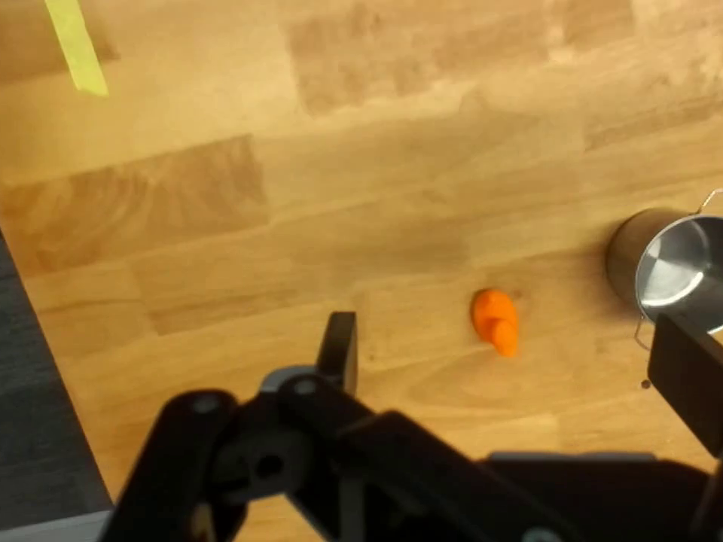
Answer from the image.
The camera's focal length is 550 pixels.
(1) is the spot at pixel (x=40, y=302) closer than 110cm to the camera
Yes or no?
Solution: Yes.
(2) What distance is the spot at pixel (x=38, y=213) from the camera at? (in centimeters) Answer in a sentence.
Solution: The depth of the spot at pixel (x=38, y=213) is 48.7cm.
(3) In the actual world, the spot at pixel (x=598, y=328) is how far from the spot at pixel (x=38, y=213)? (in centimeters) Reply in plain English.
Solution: Straight-line distance, the spot at pixel (x=598, y=328) to the spot at pixel (x=38, y=213): 49.2cm.
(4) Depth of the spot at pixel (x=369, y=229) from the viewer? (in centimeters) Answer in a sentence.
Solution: From the viewpoint of this photo, the spot at pixel (x=369, y=229) is 47.0cm away.
